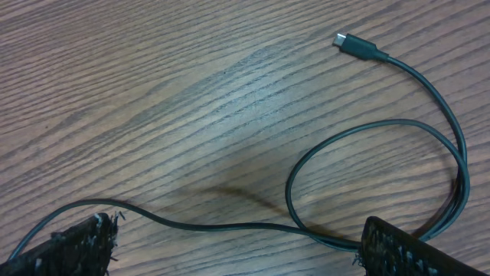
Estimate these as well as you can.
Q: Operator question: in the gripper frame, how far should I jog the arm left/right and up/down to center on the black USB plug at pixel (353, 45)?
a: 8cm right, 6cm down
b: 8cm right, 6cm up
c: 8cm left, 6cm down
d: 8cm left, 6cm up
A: b
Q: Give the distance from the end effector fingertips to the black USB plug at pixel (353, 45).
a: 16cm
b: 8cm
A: a
